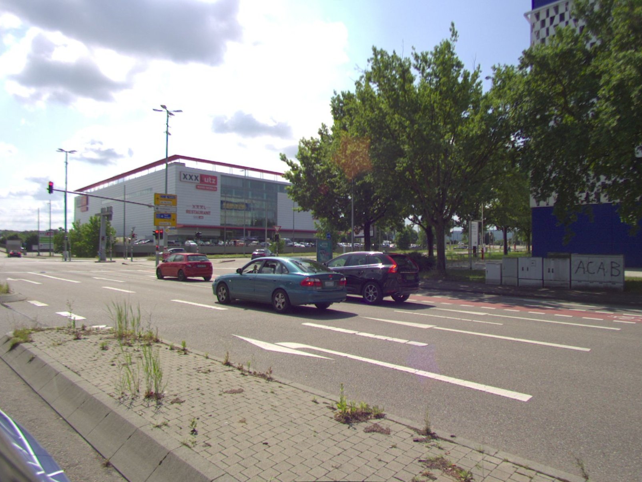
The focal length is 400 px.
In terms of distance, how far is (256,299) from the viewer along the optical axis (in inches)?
429

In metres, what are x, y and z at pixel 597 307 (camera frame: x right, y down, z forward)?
(9.43, 2.22, 13.21)

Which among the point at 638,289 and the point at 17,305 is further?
the point at 638,289

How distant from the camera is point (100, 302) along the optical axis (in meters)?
12.1

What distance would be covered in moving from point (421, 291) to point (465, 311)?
137cm

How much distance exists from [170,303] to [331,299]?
5396 mm

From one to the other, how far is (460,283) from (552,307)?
8832mm

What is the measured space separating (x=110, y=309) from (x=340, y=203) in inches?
982

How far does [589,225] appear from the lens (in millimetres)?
29895

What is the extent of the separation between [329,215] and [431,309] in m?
24.9

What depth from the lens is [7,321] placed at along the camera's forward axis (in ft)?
27.7

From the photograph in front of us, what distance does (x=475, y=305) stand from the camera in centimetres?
1316

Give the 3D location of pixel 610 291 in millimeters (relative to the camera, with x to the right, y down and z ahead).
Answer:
(12768, 2142, 17034)

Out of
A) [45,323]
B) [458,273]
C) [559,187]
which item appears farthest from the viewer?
[458,273]

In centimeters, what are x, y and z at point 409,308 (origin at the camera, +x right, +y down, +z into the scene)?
(269, 198, 1200)

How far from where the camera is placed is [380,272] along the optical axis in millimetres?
12228

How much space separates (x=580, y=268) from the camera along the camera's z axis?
58.6 ft

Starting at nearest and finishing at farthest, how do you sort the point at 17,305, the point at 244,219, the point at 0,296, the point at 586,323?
the point at 586,323 < the point at 17,305 < the point at 0,296 < the point at 244,219

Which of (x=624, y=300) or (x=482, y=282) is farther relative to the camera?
(x=482, y=282)

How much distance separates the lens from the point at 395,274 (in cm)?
1179

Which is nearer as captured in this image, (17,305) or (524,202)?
(17,305)

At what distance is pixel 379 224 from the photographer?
4010 centimetres

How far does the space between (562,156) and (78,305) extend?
2027cm
